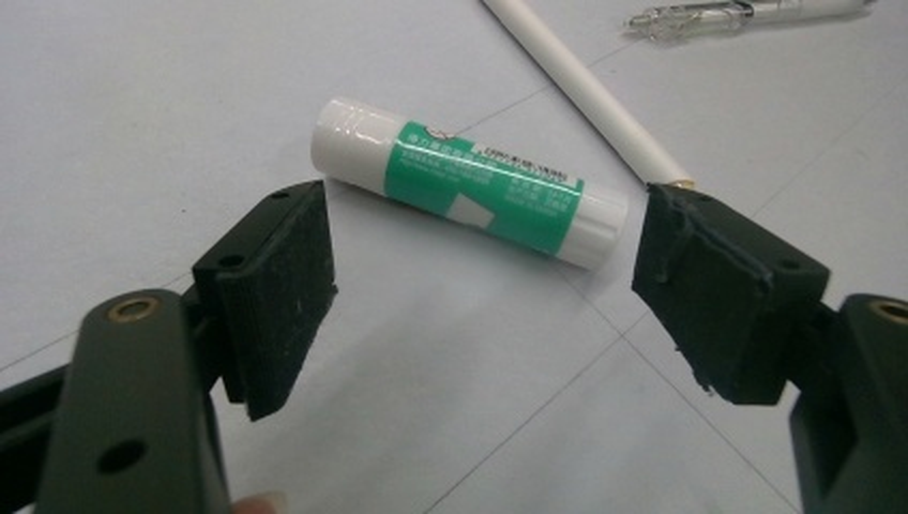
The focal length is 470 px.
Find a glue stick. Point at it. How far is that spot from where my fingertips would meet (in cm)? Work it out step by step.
Where the fingertips would meet: pixel (474, 236), depth ~ 10.8 cm
Glue stick: pixel (506, 195), depth ~ 13.5 cm
Forward = object depth - fingertip depth = 13.5 - 10.8 = 2.7 cm
Right of the fingertips ~ 1.0 cm
Down from the fingertips ~ -1.3 cm
Total distance = sqrt(forward**2 + right**2 + down**2) = sqrt(2.7**2 + 1.0**2 + (-1.3)**2) = 3.2 cm
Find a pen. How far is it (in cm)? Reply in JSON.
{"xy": [675, 22], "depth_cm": 22.7}
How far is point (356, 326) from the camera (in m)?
0.133
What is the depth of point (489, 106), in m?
0.185
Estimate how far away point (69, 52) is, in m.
0.180
